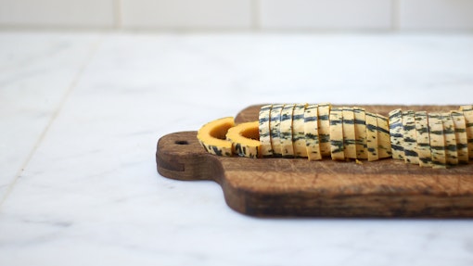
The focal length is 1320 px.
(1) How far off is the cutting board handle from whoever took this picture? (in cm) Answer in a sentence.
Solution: The distance between the lens and the cutting board handle is 104.0 cm.
